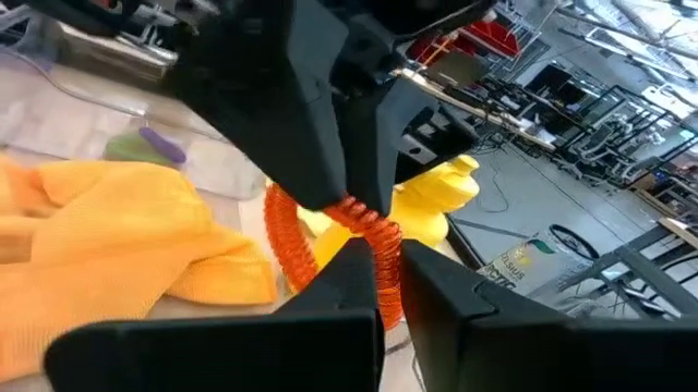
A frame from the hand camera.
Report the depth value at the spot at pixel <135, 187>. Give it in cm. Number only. 28.0
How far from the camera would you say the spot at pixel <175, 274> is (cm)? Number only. 27.0
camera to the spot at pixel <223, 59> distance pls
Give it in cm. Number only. 11.6
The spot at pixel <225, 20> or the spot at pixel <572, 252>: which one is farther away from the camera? spot at pixel <572, 252>
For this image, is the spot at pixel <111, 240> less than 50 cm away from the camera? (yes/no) Yes.
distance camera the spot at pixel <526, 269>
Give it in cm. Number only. 36.4
